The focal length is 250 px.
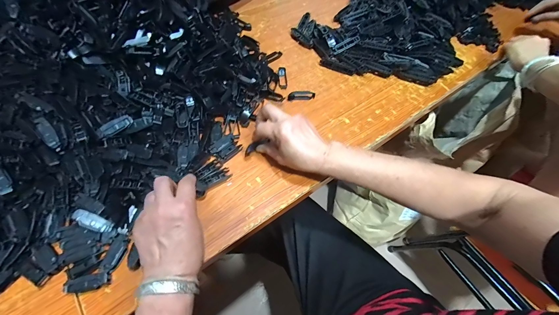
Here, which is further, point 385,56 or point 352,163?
point 385,56

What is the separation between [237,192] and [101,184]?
0.19 meters

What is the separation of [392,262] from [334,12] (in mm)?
848

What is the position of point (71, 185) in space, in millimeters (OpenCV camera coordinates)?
(-289, 39, 355)

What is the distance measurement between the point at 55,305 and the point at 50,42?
425 mm

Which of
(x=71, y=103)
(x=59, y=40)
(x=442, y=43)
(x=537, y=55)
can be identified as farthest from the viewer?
(x=442, y=43)

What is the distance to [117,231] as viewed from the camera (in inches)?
13.79

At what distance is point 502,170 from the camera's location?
0.74 metres

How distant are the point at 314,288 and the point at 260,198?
21.2 cm

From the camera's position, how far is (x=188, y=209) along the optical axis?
0.998ft

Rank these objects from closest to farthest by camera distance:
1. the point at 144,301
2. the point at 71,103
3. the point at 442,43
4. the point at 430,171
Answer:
the point at 144,301 < the point at 430,171 < the point at 71,103 < the point at 442,43

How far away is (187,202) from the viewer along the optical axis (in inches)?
12.05

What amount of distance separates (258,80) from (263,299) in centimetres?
69.7

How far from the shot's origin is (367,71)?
569 mm

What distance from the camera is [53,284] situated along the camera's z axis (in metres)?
0.33

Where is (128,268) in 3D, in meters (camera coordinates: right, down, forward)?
(-0.202, 0.147, 0.340)

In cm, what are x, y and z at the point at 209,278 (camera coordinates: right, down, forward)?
(-22.2, 38.1, 80.4)

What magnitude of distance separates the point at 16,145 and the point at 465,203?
1.888 ft

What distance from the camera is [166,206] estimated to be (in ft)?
0.97

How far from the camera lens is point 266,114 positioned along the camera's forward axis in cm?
40.3

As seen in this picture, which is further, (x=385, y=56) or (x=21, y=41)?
(x=385, y=56)

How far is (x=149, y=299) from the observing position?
0.26 m

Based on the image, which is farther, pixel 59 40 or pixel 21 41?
pixel 59 40
